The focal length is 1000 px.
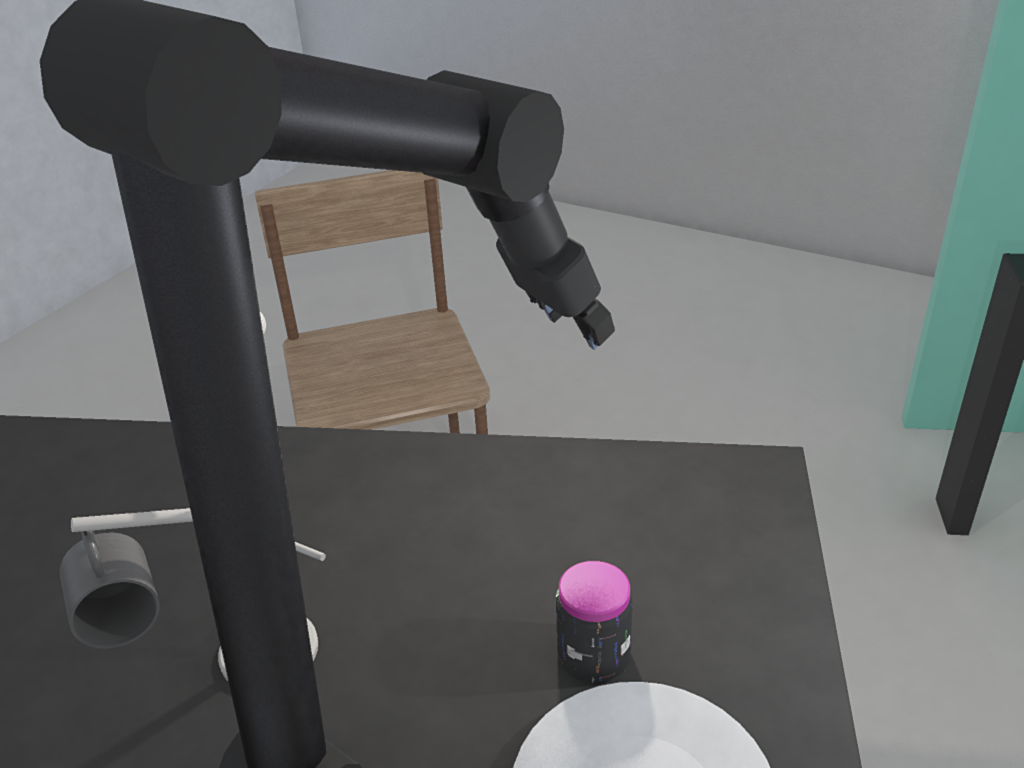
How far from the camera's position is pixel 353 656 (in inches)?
45.19

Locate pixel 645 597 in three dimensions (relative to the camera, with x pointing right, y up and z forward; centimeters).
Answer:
(16.1, -25.7, 120.0)

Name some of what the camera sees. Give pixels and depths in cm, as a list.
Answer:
- jar (594, 621): 104.3 cm

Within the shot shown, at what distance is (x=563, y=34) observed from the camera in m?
3.659

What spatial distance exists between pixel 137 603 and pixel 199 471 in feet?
1.392

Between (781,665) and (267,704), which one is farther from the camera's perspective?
(781,665)

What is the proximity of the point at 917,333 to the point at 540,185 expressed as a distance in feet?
8.723

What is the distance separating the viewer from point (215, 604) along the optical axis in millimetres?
762

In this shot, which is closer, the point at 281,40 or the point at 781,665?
the point at 781,665

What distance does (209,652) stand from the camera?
1.162 meters

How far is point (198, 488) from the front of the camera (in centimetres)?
69.3

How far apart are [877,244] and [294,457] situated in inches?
105.01

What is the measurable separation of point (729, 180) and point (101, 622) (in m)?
3.059

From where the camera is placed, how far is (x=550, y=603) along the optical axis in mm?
1199

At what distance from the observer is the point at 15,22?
3133 mm

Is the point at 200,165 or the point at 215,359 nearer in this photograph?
the point at 200,165

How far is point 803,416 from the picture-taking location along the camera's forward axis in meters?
2.867

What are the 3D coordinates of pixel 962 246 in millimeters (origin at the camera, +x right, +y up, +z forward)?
(1111, 339, 2458)
